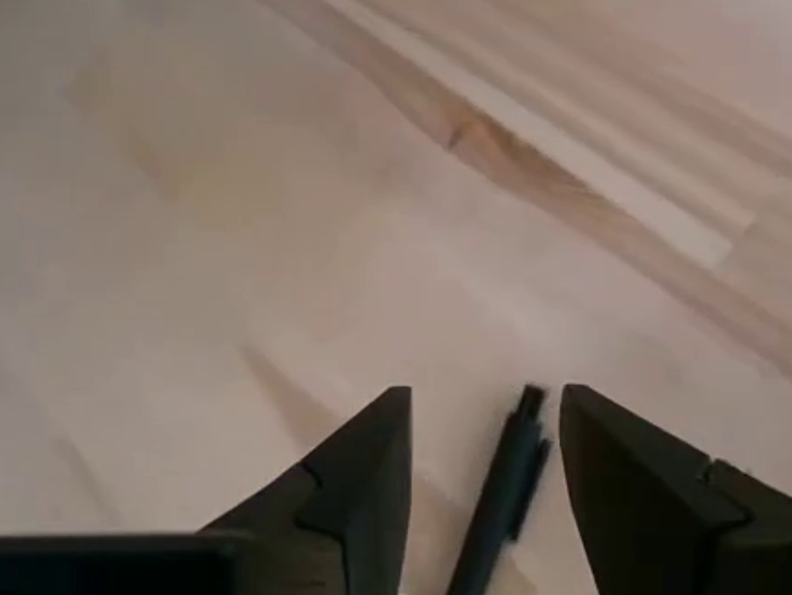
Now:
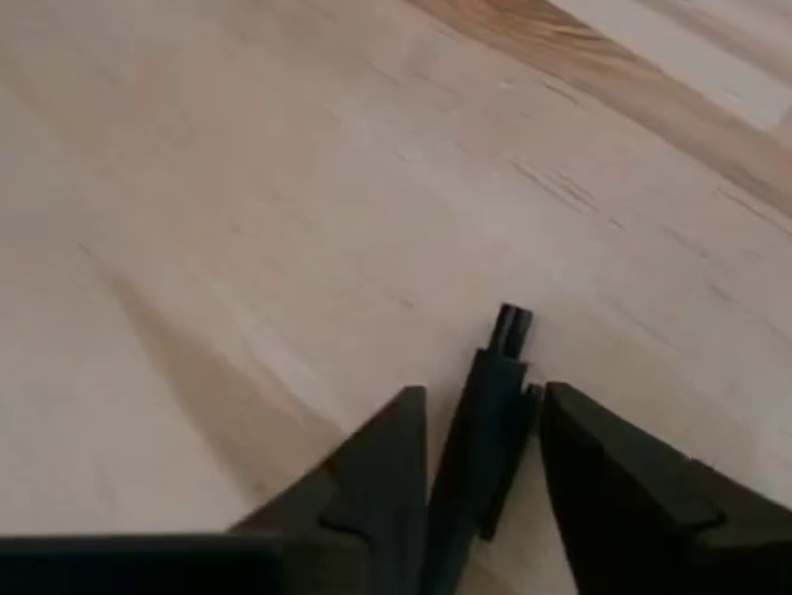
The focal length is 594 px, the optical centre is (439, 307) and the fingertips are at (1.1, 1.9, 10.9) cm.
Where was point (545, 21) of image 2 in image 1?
[559, 181]
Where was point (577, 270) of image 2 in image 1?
[578, 353]
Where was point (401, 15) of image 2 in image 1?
[458, 169]
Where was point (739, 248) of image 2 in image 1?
[690, 345]
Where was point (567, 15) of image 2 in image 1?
[574, 178]
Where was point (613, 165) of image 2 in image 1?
[604, 283]
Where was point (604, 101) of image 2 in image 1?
[598, 242]
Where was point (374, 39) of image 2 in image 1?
[438, 183]
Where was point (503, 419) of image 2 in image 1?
[526, 463]
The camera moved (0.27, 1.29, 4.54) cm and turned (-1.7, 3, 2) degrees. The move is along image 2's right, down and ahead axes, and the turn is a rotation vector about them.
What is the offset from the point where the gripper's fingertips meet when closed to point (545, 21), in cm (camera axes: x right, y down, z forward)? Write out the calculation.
In image 1: (559, 181)
Lens distortion: small
Corrected for the turn = (559, 181) rotated by (1.7, -3, -2) degrees = (523, 160)
Disparity in y = 160 - 21 = 139 px
Pixels from centre = 160 - 307 = -147 px
Depth = (focal length · move down - pixels from centre · move ahead) / disparity = (594 · 1.29 - (-147) · 4.54) / 139 = (766.26 - (-667.38)) / 139 = 1433.64 / 139 = 10.3 cm
Right of the camera = (x - centre x) · depth / focal length = (545 - 439) · 10.3 / 594 = 1.8 cm
Down from the camera = (y - centre y) · depth / focal length = (21 - 307) · 10.3 / 594 = -5.0 cm
Offset = (right, down, depth) - fingertips = (1.8, -5.0, 10.3) - (1.1, 1.9, 10.9) = (0.7, -6.9, -0.6) cm
Between the fingers? no
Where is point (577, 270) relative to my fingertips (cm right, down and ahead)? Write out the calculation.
In image 1: (578, 353)
Lens distortion: small
Corrected for the turn = (578, 353) rotated by (1.7, -3, -2) degrees = (547, 331)
Disparity in y = 331 - 270 = 61 px
Pixels from centre = 331 - 307 = 24 px
Depth = (focal length · move down - pixels from centre · move ahead) / disparity = (594 · 1.29 - 24 · 4.54) / 61 = (766.26 - 108.96) / 61 = 657.3 / 61 = 10.8 cm
Right of the camera = (x - centre x) · depth / focal length = (577 - 439) · 10.8 / 594 = 2.5 cm
Down from the camera = (y - centre y) · depth / focal length = (270 - 307) · 10.8 / 594 = -0.7 cm
Offset = (right, down, depth) - fingertips = (2.5, -0.7, 10.8) - (1.1, 1.9, 10.9) = (1.4, -2.6, -0.1) cm
Between the fingers? no
